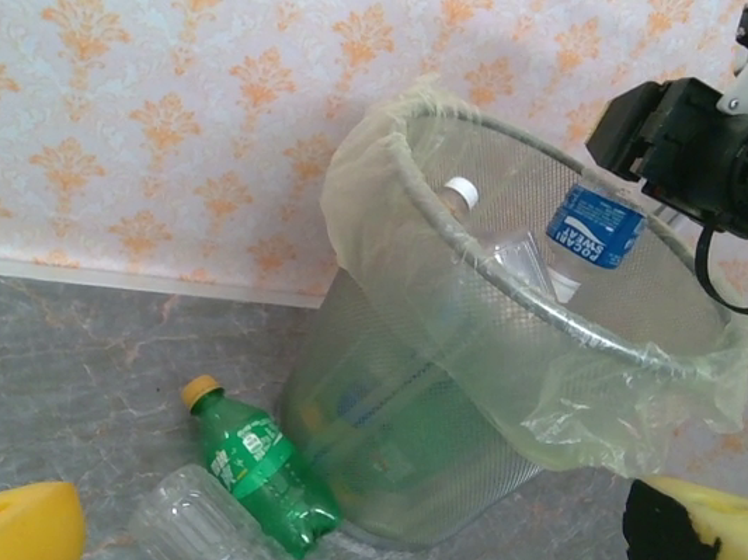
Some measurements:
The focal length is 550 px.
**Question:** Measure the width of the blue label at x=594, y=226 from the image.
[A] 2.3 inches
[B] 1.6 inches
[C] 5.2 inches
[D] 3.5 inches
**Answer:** [A]

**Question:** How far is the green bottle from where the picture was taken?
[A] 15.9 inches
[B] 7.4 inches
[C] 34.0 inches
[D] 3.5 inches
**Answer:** [A]

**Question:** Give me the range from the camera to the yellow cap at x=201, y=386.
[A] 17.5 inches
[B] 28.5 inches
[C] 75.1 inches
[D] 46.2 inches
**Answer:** [A]

